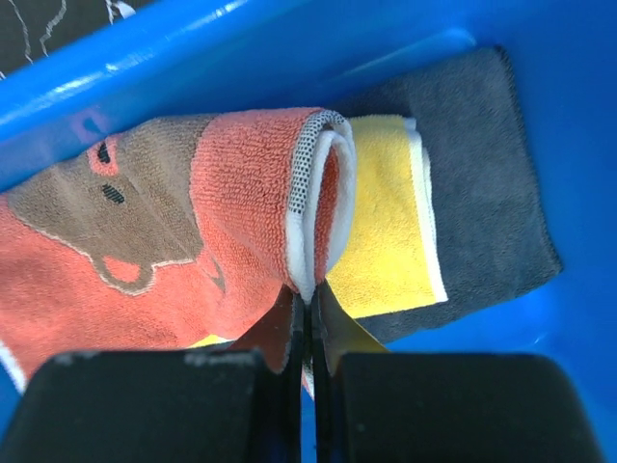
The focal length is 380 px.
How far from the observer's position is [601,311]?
23.0 centimetres

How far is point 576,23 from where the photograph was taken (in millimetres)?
165

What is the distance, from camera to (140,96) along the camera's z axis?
0.481 feet

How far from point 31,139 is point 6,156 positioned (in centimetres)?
2.1

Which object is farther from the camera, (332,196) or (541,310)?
(541,310)

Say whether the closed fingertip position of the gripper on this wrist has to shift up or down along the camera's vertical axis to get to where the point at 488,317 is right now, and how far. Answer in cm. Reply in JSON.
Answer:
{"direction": "down", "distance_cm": 4.2}

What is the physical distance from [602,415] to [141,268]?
293mm

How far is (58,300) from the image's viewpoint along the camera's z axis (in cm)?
22.4

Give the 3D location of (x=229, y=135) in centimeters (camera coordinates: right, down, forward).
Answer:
(-2.9, -3.5, 13.1)

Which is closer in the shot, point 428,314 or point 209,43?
point 209,43

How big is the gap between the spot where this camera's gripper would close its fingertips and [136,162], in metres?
0.094

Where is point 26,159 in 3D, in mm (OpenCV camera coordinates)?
(-128, -34, 167)

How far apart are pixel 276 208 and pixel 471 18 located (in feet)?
0.553

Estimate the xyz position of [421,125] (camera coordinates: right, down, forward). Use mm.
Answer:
(64, -64, 219)

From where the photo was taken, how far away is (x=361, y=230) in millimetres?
225

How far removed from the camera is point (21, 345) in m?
0.222

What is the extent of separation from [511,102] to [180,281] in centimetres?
21.1

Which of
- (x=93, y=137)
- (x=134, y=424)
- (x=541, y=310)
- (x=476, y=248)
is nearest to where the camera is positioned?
(x=134, y=424)

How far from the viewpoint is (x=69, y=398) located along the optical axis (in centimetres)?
3.1

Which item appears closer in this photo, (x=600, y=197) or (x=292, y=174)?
(x=292, y=174)

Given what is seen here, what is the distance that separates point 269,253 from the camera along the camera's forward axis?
0.124m

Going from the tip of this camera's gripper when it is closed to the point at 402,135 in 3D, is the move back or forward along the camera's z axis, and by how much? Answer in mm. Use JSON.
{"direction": "forward", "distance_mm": 50}

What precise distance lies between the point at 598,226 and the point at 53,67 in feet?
0.857

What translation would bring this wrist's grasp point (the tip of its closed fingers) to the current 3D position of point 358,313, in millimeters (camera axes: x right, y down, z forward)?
(31, 31, 92)

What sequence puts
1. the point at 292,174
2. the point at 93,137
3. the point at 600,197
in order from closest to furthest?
the point at 292,174 < the point at 93,137 < the point at 600,197

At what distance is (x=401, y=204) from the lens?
209 mm
